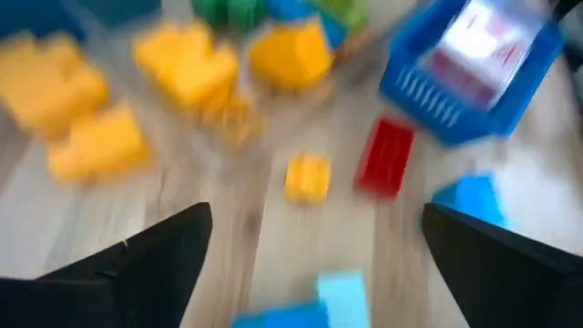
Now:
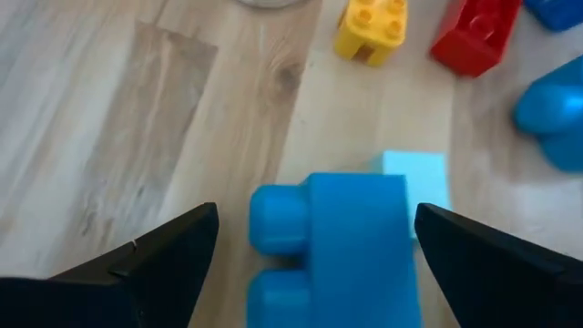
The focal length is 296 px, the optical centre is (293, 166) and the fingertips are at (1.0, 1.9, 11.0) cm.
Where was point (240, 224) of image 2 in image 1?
out of view
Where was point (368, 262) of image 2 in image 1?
out of view
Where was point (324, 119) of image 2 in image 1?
[280, 249]
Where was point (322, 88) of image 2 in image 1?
[277, 226]
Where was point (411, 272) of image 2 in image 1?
out of view
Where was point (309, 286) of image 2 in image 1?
out of view
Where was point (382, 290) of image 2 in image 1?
out of view
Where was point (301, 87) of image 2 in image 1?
[262, 226]
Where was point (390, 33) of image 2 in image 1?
[318, 187]
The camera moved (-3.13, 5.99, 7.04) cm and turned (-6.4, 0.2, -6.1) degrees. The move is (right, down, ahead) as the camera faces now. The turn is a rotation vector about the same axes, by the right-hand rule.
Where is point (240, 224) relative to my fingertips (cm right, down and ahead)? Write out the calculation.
In image 1: out of view, so can't triangulate
Depth ≈ 12.8 cm
Right of the camera = (x - centre x) · depth / focal length = (240 - 293) · 12.8 / 296 = -2.3 cm
Down from the camera = (y - centre y) · depth / focal length = (224 - 166) · 12.8 / 296 = 2.5 cm
From the fingertips = (right, down, depth) - fingertips = (-2.3, 2.5, 12.8) - (1.0, 1.9, 11.0) = (-3.3, 0.6, 1.8) cm
Is that point where the fingertips would close? no
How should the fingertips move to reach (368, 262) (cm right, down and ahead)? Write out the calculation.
In image 1: out of view, so can't triangulate
Depth ≈ 10.4 cm
Right of the camera = (x - centre x) · depth / focal length = (368 - 293) · 10.4 / 296 = 2.6 cm
Down from the camera = (y - centre y) · depth / focal length = (262 - 166) · 10.4 / 296 = 3.4 cm
From the fingertips = (right, down, depth) - fingertips = (2.6, 3.4, 10.4) - (1.0, 1.9, 11.0) = (1.6, 1.5, -0.6) cm
Is that point where the fingertips would close? maybe
